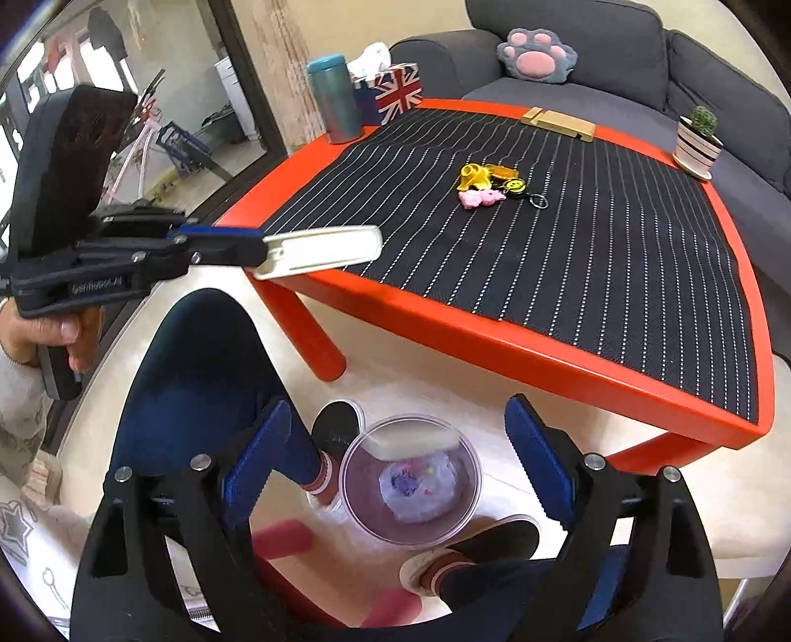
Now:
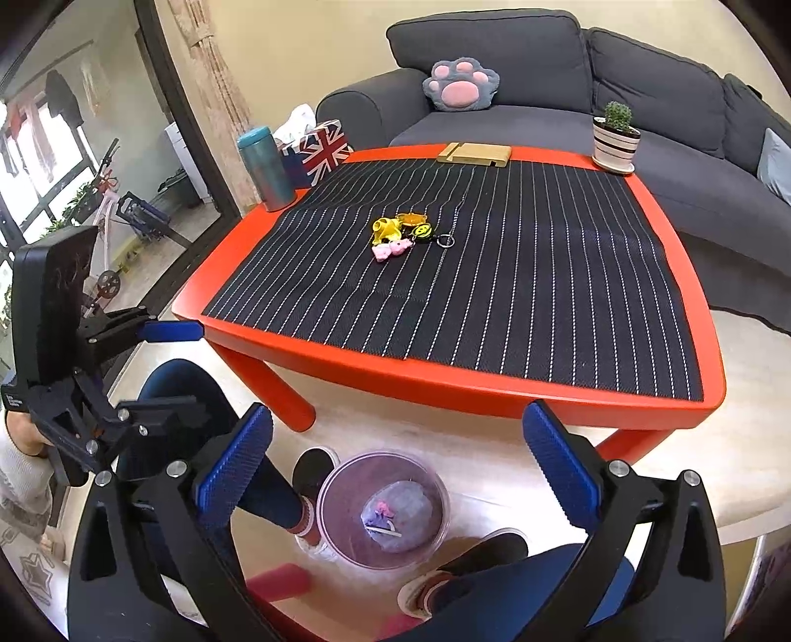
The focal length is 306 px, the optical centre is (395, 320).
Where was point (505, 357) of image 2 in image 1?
[603, 337]
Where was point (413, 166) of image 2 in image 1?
[495, 122]
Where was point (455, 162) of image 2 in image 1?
[540, 127]
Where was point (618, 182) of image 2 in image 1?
[696, 186]
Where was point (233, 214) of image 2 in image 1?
[280, 151]
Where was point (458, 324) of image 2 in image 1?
[556, 293]
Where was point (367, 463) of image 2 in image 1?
[399, 427]
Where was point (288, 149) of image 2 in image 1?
[361, 83]
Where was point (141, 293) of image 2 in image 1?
hidden
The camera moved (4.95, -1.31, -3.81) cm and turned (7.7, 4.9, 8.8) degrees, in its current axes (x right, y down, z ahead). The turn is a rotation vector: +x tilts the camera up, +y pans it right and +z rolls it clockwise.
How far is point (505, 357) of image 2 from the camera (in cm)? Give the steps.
Match in image 1: (603, 337)
Lens distortion: too large to triangulate
Depth by eye: about 23.5 cm
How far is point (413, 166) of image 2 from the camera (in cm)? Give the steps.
Match in image 1: (495, 122)
Lens distortion: too large to triangulate
Depth by eye: about 51.3 cm
